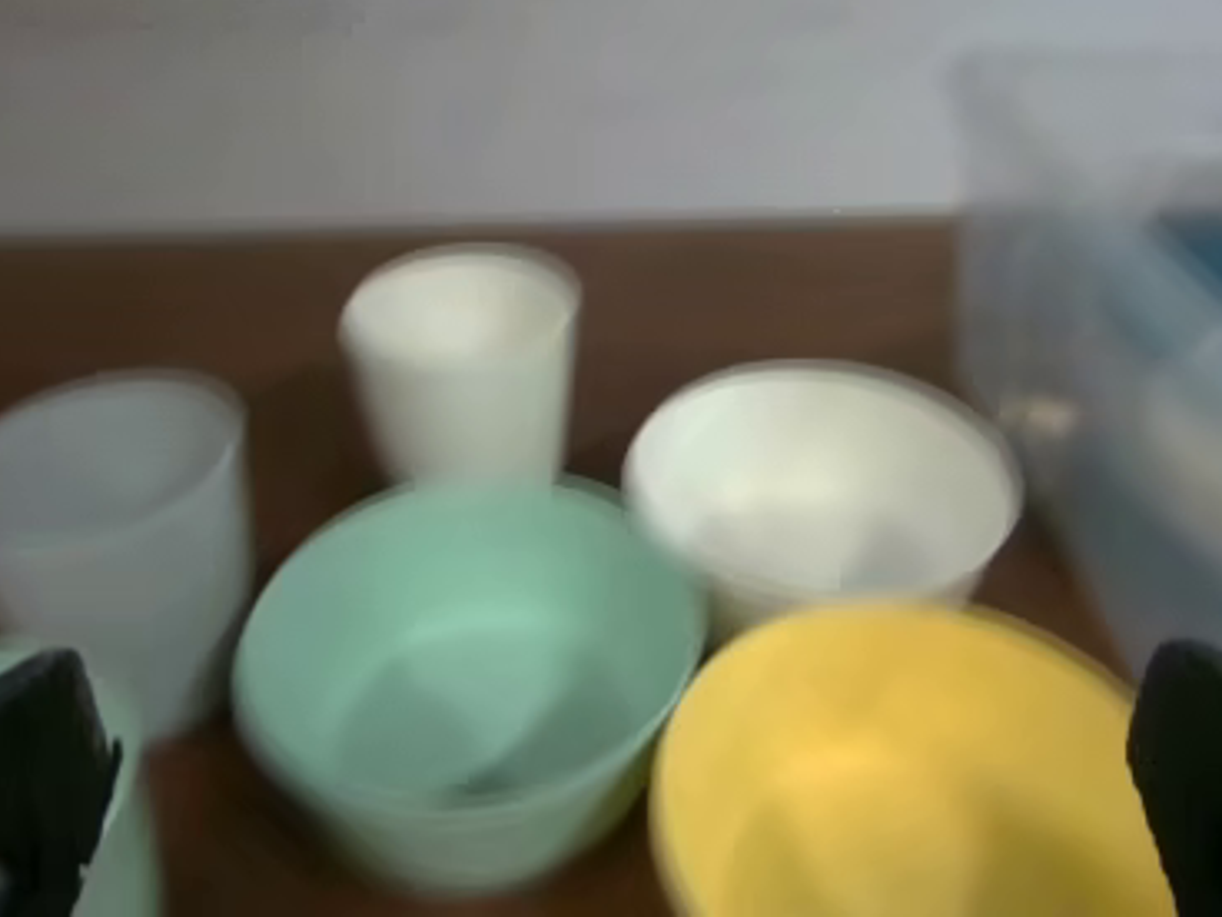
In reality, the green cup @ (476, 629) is 11.4 cm wide.
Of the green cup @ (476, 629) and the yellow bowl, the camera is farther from the green cup.
